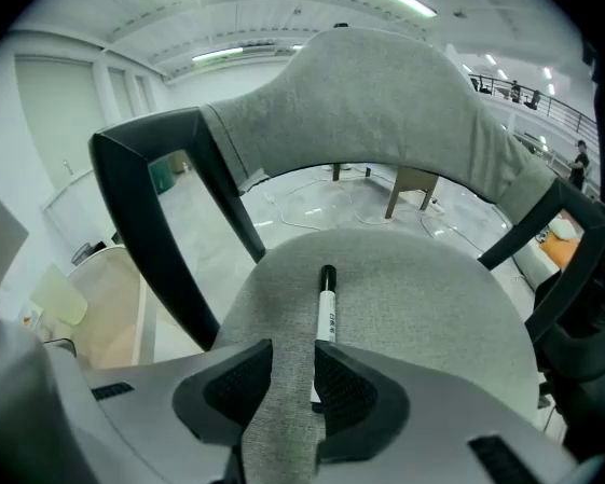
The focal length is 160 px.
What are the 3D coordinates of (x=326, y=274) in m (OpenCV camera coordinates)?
(0.027, 0.036, 0.181)

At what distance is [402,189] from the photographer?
0.935m

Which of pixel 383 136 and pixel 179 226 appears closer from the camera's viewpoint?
pixel 383 136

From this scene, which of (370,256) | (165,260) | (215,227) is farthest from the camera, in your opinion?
(215,227)

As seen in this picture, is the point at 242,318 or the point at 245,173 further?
the point at 245,173

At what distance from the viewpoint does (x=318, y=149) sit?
0.254 m

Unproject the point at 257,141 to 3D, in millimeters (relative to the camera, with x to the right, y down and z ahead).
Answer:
(-56, -129, 190)

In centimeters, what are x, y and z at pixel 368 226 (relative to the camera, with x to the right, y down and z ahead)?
(41.5, -10.0, 100.0)

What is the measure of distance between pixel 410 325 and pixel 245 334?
16.9 cm

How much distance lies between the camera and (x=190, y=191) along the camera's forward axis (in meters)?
1.787

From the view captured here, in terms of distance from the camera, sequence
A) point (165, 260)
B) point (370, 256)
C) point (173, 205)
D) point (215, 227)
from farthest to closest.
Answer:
1. point (173, 205)
2. point (215, 227)
3. point (370, 256)
4. point (165, 260)

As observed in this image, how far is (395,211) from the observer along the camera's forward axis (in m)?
1.136

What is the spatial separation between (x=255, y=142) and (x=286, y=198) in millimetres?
1171

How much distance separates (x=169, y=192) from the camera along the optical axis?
194.4 cm

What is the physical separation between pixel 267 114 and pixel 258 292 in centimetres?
22.7

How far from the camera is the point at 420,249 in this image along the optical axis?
0.228m

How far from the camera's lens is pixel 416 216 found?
1099mm

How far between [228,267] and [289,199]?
0.760 m

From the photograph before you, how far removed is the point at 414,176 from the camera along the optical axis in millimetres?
895

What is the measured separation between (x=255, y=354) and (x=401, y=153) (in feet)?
1.196

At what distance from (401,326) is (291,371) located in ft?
0.379

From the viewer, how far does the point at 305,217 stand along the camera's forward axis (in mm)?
1104

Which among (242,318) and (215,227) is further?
(215,227)
